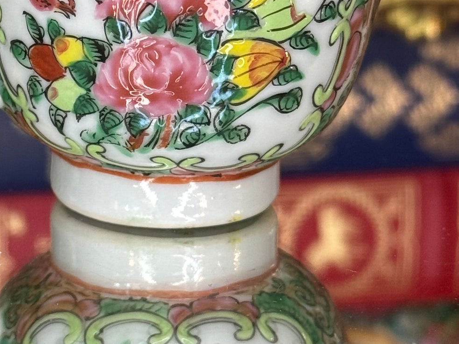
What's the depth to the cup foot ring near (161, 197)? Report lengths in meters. 0.308 m, roughly.
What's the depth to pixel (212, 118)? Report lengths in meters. 0.295 m, roughly.
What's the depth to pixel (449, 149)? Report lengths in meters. 0.359 m, roughly.
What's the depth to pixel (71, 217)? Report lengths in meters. 0.321 m, roughly.
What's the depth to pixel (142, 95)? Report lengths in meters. 0.293 m, roughly.
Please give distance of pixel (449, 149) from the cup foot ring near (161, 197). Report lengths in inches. ~3.0 in
